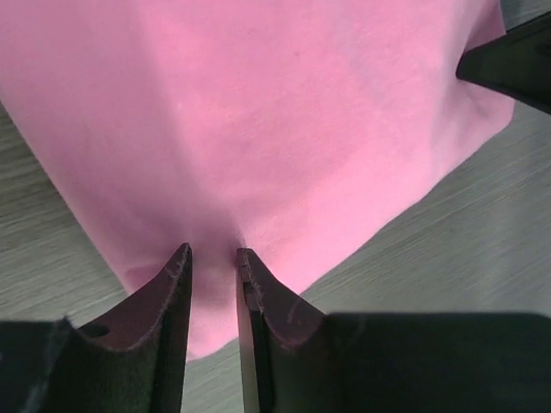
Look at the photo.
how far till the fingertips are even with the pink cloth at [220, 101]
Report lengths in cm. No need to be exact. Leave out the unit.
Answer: 5
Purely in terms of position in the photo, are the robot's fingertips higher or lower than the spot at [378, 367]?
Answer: higher
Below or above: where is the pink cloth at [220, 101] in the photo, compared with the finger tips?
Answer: above
